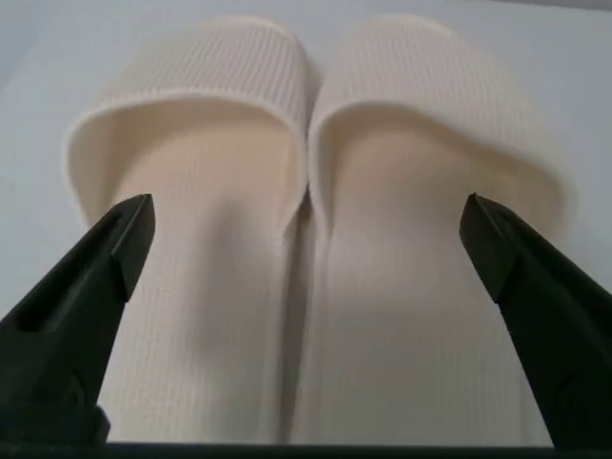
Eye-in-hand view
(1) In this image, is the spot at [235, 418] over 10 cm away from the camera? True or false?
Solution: True.
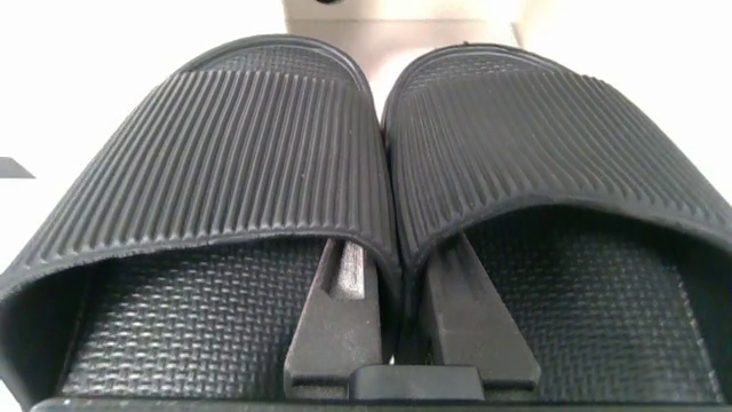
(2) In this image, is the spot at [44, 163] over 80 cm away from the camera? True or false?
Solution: False.
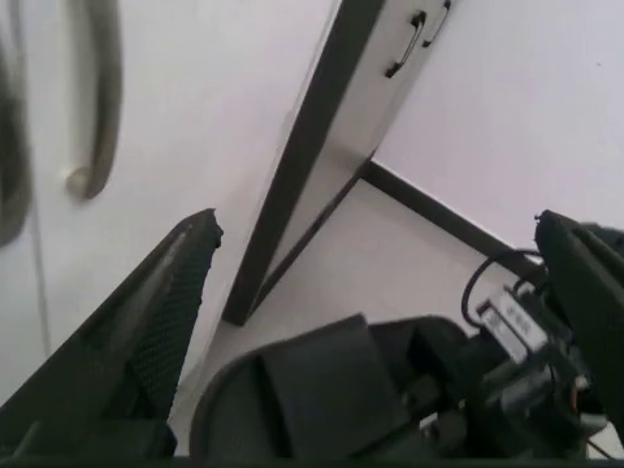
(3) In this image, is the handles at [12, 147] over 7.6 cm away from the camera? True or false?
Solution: True.
